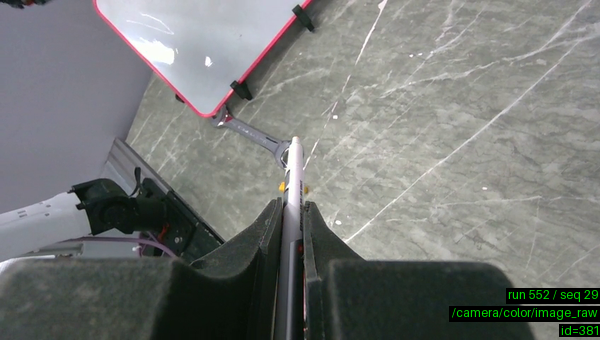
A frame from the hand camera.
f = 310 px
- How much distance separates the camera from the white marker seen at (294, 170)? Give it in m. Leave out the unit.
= 0.164
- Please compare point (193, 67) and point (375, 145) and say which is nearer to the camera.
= point (375, 145)
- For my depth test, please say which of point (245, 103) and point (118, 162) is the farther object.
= point (118, 162)
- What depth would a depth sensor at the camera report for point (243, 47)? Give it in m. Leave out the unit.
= 0.484
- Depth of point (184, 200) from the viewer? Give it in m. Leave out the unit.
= 0.580
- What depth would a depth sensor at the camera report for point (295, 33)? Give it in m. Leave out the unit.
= 0.488
